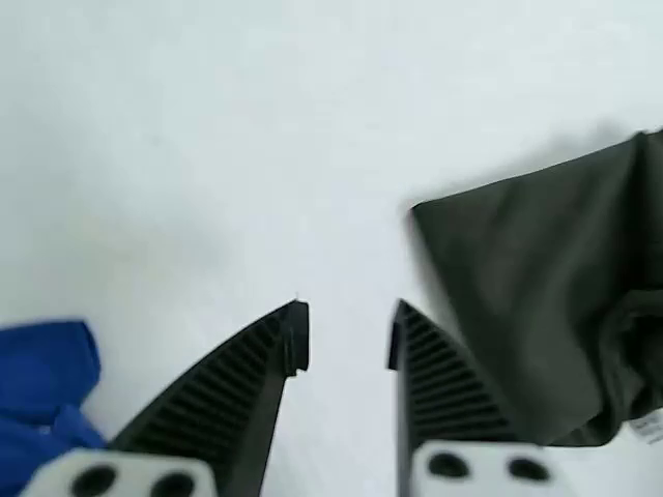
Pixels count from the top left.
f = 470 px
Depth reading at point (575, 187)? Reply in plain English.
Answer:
24.3 centimeters.
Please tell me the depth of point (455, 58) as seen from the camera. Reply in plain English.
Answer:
Approximately 24.4 centimeters.
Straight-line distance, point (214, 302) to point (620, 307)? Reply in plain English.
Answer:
22.2 centimeters or so.
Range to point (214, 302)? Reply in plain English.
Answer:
About 27.5 centimeters from the camera.
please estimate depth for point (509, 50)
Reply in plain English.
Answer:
Estimated at 24.0 centimeters.
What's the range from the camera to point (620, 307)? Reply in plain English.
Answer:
Roughly 24.6 centimeters from the viewpoint.
